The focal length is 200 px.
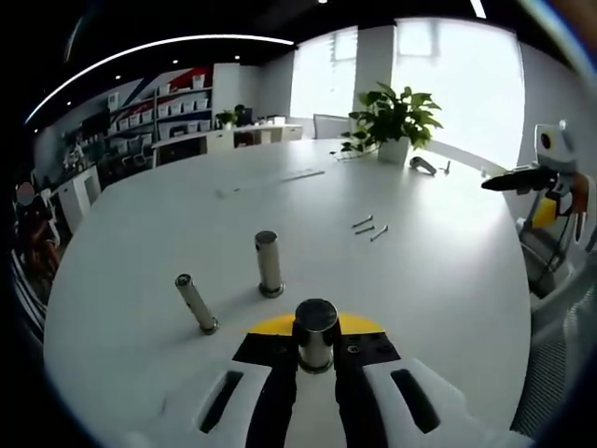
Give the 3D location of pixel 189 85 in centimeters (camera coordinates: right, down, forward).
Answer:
(-310.8, -363.1, 329.1)

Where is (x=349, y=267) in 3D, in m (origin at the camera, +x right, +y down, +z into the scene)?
(0.044, 0.046, 0.228)

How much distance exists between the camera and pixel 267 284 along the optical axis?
17.9 centimetres

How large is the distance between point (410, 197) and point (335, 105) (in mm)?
3214

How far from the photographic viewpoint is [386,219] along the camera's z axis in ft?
1.09

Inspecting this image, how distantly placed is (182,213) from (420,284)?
15.82 inches

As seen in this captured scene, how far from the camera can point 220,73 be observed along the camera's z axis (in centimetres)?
349.8

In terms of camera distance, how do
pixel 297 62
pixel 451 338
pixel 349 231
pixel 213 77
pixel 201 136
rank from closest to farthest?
pixel 451 338 → pixel 349 231 → pixel 201 136 → pixel 297 62 → pixel 213 77

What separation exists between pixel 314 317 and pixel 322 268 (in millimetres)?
135

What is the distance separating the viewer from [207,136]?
222.2 centimetres

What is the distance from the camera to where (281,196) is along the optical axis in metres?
0.39

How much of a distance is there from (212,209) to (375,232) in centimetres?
28.7

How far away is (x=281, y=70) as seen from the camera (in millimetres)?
3535

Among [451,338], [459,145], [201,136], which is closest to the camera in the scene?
[451,338]

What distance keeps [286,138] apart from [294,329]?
3.27 meters

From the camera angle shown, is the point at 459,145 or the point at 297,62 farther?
the point at 297,62

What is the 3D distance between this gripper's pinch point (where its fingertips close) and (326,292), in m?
0.08

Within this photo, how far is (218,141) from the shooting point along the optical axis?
2.35 meters

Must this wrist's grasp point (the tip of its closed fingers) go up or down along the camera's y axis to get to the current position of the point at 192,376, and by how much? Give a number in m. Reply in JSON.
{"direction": "down", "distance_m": 0.059}

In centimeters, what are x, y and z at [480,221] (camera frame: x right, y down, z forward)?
(43.1, -1.7, 36.9)

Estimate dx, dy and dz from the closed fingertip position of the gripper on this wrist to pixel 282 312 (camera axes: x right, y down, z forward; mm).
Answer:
(-31, 19, 55)

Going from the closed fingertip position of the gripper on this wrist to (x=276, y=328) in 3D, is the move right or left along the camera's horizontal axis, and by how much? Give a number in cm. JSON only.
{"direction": "left", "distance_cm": 2.1}

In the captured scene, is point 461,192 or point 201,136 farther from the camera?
point 201,136

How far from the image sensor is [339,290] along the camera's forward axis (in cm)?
19.8

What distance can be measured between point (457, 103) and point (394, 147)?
6.077 feet

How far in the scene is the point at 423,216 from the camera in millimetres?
359

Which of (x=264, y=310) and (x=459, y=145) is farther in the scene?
(x=459, y=145)
